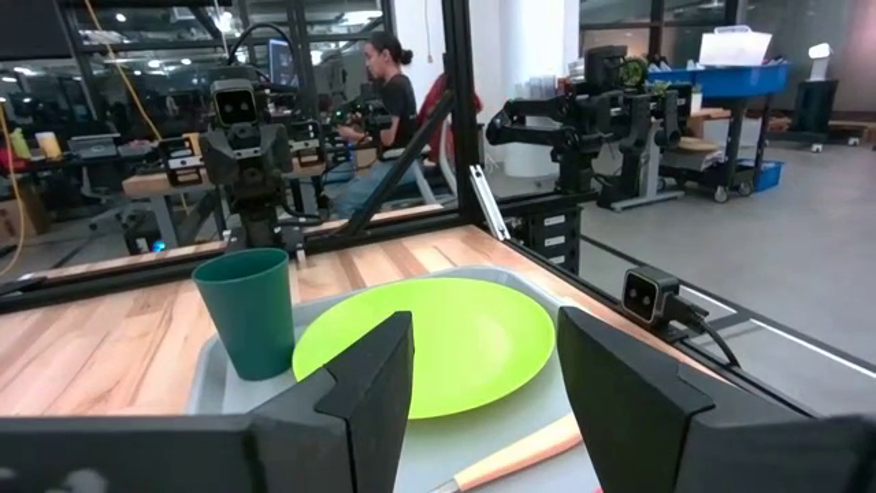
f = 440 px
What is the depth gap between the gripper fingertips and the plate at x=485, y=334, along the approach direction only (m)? 0.292
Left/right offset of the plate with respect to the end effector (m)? 0.032 to the right
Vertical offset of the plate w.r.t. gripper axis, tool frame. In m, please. 0.175 down
